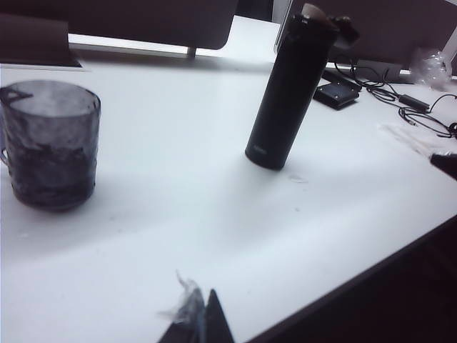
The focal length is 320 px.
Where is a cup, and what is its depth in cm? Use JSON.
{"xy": [50, 143], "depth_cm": 26.3}
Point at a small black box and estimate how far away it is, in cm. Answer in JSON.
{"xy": [335, 93], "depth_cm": 84.9}
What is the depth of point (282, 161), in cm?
47.8
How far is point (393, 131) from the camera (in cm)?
79.0
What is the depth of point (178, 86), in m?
0.658
